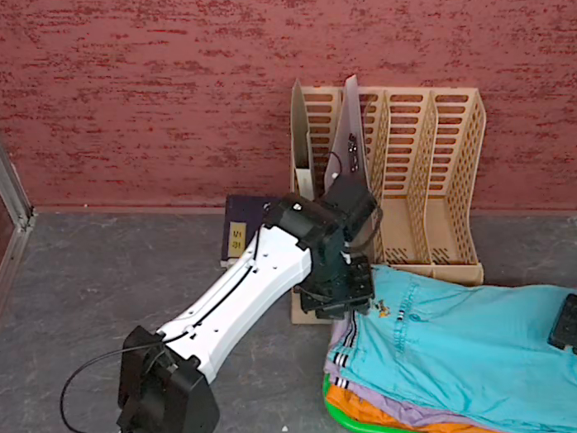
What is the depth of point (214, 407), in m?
0.615
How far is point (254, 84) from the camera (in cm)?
104.2
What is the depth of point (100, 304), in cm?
108.4
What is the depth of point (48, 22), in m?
0.955
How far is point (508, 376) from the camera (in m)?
0.837
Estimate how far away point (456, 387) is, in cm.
83.0
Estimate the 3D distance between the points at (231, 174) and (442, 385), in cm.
60.6
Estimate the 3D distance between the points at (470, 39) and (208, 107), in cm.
45.9
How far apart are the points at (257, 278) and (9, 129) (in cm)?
73.4
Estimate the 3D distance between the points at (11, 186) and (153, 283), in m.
0.359
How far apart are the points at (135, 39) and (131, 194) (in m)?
0.352
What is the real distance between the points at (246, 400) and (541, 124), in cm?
73.3
